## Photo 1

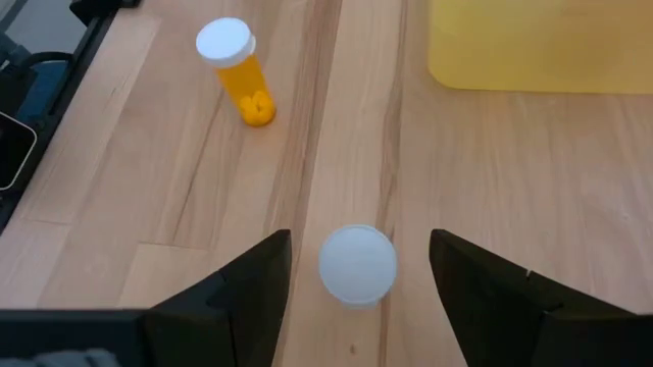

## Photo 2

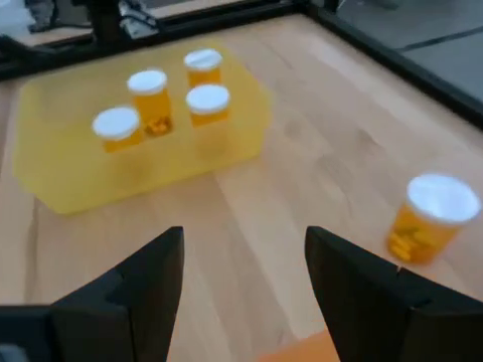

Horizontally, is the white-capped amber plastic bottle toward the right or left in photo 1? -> left
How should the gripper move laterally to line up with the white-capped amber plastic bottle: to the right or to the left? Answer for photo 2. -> left
